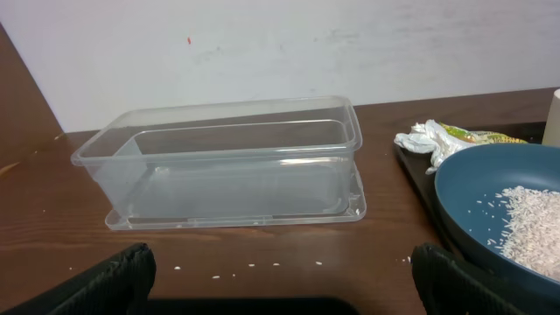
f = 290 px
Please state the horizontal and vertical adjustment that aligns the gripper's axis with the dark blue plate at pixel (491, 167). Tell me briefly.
Shift 0.249 m to the right and 0.085 m down.
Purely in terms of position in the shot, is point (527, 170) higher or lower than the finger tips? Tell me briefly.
In the shot, point (527, 170) appears higher than the finger tips.
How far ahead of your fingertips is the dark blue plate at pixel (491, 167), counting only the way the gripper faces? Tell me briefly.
Looks like 0.226 m.
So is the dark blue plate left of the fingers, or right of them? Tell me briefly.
I'm going with right.
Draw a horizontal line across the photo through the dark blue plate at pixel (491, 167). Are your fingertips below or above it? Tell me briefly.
The fingertips appear below the dark blue plate at pixel (491, 167) in the photo.
